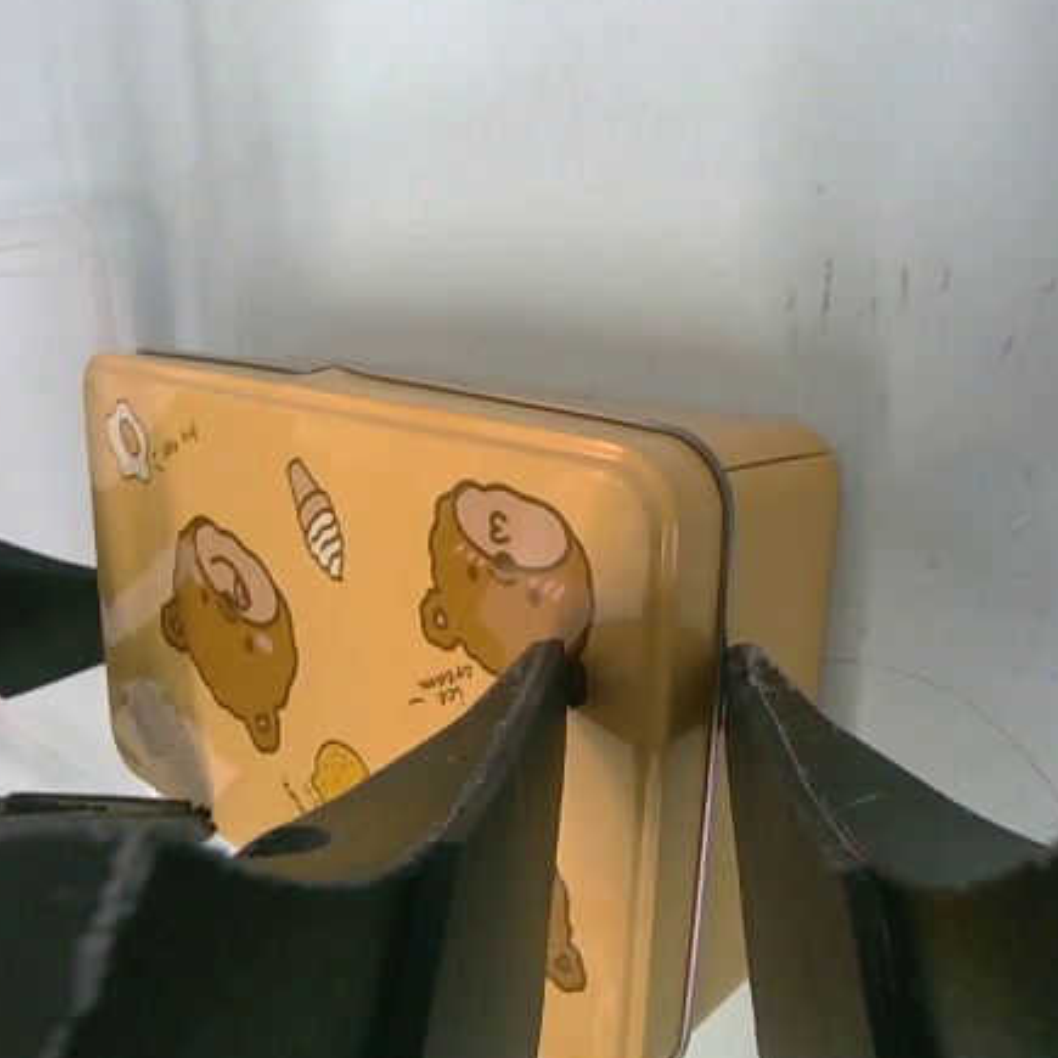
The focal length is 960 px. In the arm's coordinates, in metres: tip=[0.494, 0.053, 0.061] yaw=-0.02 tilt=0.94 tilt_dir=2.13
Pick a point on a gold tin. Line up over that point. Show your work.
Gold tin: pixel (336, 548)
Going straight down, the gripper lands at: (645, 662)
Offset right in the image ≈ -0.069 m
Offset up in the image ≈ 0.014 m
Image right, in the arm's axes = (cos(yaw), sin(yaw)) = (cos(-0.02), sin(-0.02)) = (1.000, -0.020)
Image up, in the arm's axes = (-sin(yaw), cos(yaw)) = (0.020, 1.000)
Move = offset right × image right + offset up × image up = -0.069 × (1.000, -0.020) + 0.014 × (0.020, 1.000) = (-0.069, 0.015) m
Target = tip + move = (0.494, 0.053) + (-0.069, 0.015) = (0.425, 0.068) m
Distance to move = √((-0.069)² + 0.015²) = 0.071 m
Lined up before moving (within 0.02 m)? 0.071 ≥ 0.02, so no
